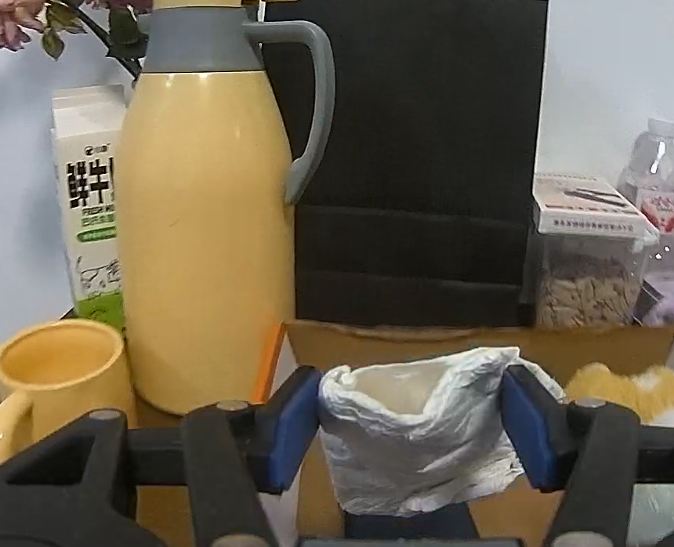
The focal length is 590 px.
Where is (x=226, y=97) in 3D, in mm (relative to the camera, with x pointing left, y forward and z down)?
(76, 373, -115)

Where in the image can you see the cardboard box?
[479, 342]

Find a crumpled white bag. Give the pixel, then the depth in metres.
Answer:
(418, 432), 0.132 metres

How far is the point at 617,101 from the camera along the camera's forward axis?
567mm

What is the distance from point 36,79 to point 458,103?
0.51 meters

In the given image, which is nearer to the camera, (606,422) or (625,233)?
(606,422)

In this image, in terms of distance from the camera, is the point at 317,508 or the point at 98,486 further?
the point at 317,508

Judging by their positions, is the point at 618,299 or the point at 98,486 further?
the point at 618,299

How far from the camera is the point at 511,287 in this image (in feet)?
1.73

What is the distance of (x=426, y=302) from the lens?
0.55 meters

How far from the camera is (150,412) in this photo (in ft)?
1.42

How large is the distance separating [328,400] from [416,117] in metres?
0.40

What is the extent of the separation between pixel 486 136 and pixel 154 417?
359mm

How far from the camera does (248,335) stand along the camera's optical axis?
1.376 ft

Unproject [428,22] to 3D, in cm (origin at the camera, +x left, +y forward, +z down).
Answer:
(-7.5, 46.7, -21.6)

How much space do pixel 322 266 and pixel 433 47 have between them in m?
0.22

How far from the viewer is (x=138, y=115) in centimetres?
37.5

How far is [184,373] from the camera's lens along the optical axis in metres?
0.41

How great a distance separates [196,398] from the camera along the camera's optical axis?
42.1cm
